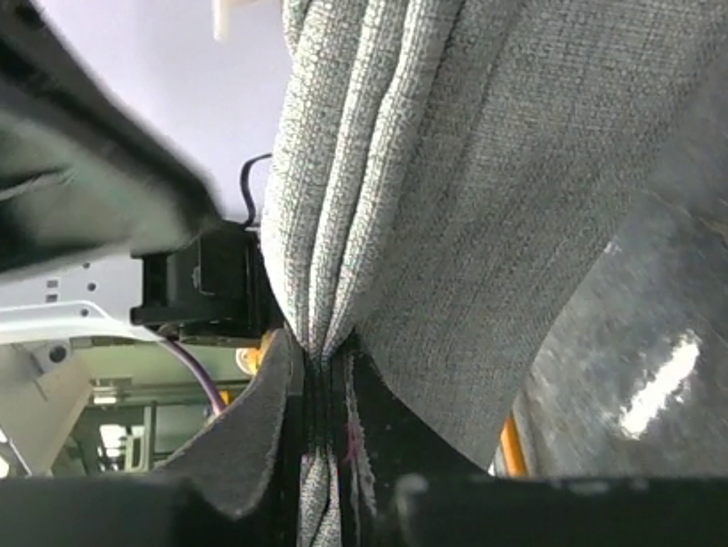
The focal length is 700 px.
<question>What's the camera depth reading for the spot at <132, 169>? (Unit: mm) Roughly is fine. Don't use digits.</question>
<answer>One hundred sixty-nine millimetres</answer>
<question>The spot at <652, 39> vs the spot at <411, 460>, which is nearer the lens?</question>
<answer>The spot at <411, 460></answer>
<question>How far away from the viewer does the spot at <213, 293> sit? (Unit: mm) Roughly is fine. Don't use digits.</question>
<answer>Four hundred seventy-two millimetres</answer>
<question>is the spot at <235, 290> closer than 900 millimetres to the camera</question>
<answer>Yes</answer>
<question>The spot at <579, 427>: less than 100 millimetres from camera?</question>
<answer>No</answer>
<question>please estimate depth for the spot at <82, 219>
(Unit: mm) Roughly is fine. Don't use digits.</question>
<answer>One hundred eighty millimetres</answer>
